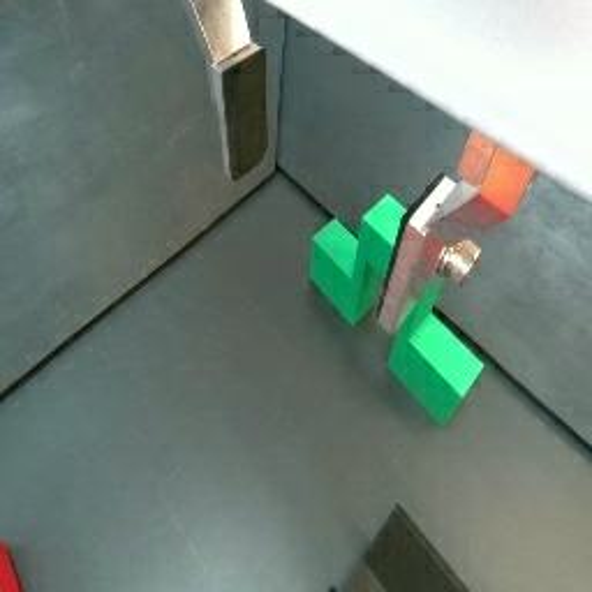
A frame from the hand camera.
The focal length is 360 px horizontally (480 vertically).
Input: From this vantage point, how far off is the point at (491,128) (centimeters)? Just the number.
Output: 6.7
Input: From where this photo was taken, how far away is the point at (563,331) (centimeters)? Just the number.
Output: 29.3
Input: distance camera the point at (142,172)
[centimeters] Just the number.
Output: 35.7
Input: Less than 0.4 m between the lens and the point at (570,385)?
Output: yes
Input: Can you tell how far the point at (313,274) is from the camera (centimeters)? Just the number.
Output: 36.1
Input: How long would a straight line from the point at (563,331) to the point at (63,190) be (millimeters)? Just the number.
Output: 437
